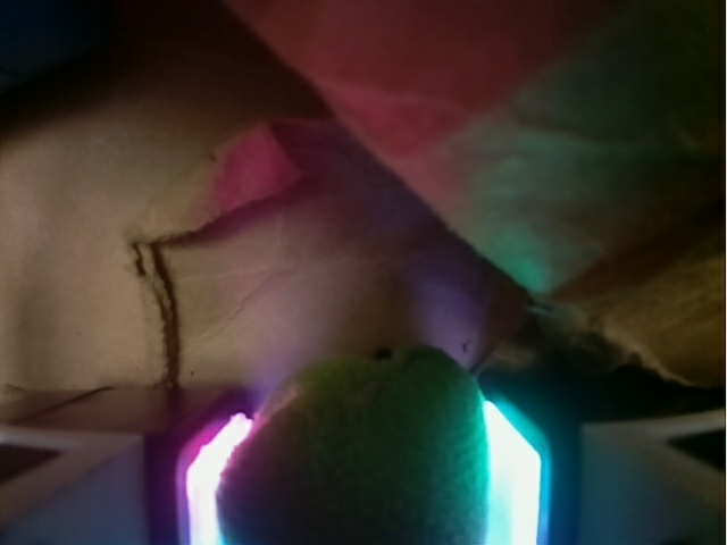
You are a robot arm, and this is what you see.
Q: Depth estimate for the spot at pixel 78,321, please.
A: The camera is separated from the spot at pixel 78,321 by 6.3 cm.
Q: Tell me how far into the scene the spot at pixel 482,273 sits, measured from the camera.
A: The image puts the spot at pixel 482,273 at a depth of 6.5 cm.
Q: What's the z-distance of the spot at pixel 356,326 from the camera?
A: The depth at the spot at pixel 356,326 is 6.5 cm.
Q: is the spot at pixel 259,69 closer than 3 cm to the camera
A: No.
